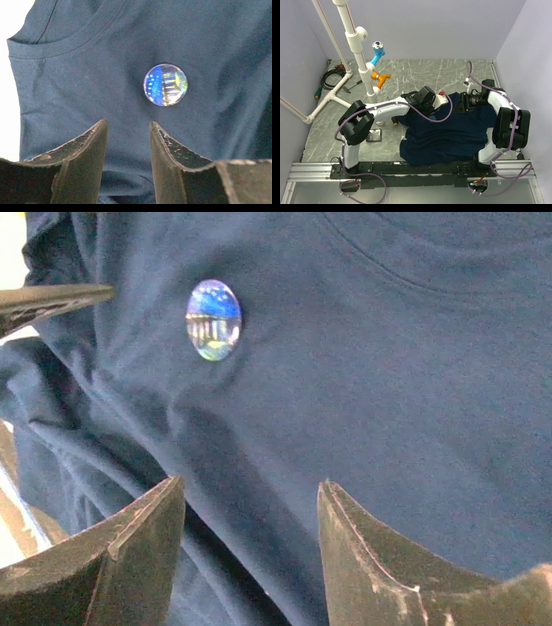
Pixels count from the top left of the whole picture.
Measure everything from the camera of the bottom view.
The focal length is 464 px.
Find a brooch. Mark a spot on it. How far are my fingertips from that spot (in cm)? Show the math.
Where the fingertips would meet: pixel (248, 491), depth ≈ 14.9 cm
Brooch: pixel (213, 321), depth ≈ 25.3 cm
Ahead = object depth − fingertip depth = 25.3 − 14.9 = 10.4 cm
Right of the fingertips ≈ -2.3 cm
Down from the fingertips ≈ -8.0 cm
Distance = √(ahead² + right² + down²) = √(10.4² + (-2.3)² + (-8.0)²) = 13.3 cm
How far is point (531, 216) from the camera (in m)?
0.15
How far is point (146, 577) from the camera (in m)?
0.10
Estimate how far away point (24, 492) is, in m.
0.41
